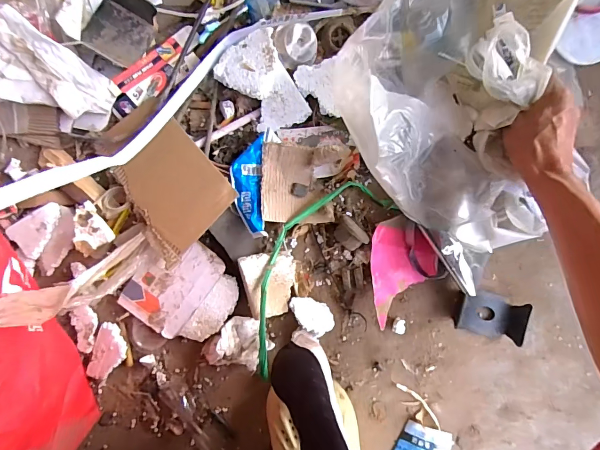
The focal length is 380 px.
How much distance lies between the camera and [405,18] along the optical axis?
417 mm

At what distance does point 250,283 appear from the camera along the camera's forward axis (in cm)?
42.3

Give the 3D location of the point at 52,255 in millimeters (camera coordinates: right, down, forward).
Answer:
(-289, 35, 438)

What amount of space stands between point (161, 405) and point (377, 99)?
42.6 cm

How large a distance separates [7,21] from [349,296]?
0.465 meters

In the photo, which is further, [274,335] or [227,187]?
[274,335]

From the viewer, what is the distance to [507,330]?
48.0 cm

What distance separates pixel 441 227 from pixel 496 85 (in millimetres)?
158

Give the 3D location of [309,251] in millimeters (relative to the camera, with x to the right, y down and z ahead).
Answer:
(12, 32, 467)

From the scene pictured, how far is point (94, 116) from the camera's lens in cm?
43.8

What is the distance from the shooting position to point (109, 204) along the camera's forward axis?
0.435 m

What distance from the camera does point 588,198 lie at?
1.083 ft

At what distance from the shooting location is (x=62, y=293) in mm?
360

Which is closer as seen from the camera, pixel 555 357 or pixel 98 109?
pixel 98 109

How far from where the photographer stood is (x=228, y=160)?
0.448 meters

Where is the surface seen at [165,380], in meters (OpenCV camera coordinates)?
(-0.160, 0.185, 0.448)

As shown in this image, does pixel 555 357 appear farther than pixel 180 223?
Yes

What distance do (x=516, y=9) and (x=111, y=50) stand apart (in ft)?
1.493

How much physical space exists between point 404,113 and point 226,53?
8.40 inches

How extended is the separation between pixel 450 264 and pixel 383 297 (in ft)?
0.282

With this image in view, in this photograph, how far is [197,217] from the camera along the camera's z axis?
1.334ft
